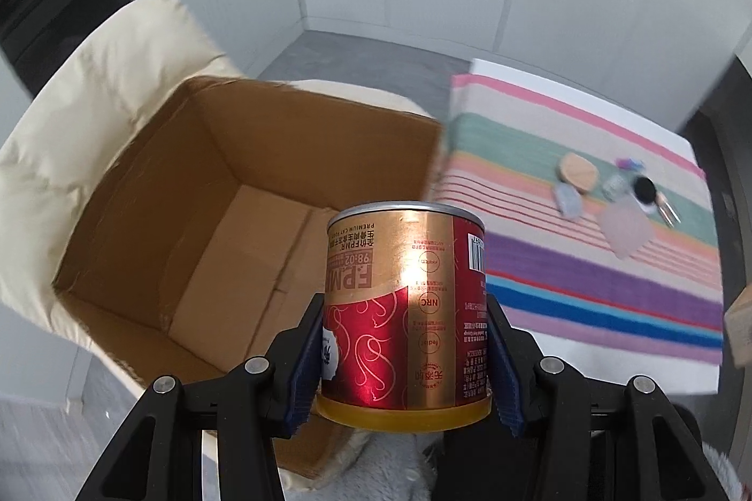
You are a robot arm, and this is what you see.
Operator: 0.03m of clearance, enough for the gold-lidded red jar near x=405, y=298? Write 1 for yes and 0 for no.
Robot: 0
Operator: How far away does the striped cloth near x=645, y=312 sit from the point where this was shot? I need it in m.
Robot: 0.361m.
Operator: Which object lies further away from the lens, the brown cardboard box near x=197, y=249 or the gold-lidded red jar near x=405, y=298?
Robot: The brown cardboard box.
